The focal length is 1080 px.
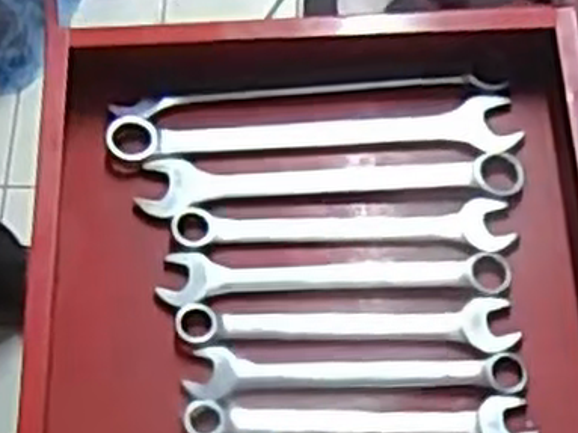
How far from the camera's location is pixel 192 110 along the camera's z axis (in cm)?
75.9

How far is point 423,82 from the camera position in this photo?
29.71 inches

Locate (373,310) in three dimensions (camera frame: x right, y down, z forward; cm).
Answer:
(5.4, 6.0, 69.0)

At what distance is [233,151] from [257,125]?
2.6cm

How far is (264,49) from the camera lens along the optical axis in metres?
0.737

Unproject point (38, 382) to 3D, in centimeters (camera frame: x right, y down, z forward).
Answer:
(-16.0, 10.6, 68.6)

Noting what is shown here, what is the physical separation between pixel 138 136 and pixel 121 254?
0.277 ft

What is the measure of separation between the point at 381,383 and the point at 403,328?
0.132 ft

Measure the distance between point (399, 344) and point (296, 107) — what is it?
0.187 meters

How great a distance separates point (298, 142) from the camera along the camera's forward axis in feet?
2.448

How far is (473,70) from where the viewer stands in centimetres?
75.3

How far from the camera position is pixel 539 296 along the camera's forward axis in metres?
0.684

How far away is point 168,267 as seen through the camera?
0.705 m

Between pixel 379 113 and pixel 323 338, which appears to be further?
pixel 379 113

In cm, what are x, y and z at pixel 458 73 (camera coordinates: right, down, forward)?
(11.7, -10.0, 75.5)

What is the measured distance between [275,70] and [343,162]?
0.080 m

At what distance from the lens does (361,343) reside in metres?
0.681

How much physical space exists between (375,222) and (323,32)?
0.133m

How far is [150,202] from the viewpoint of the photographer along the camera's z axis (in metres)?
0.719
